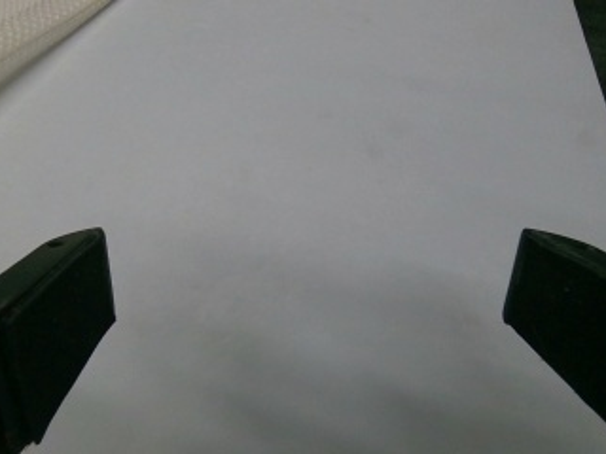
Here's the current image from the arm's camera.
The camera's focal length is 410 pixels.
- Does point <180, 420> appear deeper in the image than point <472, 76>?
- Nope.
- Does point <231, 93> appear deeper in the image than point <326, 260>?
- Yep.
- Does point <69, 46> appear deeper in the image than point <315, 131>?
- Yep.
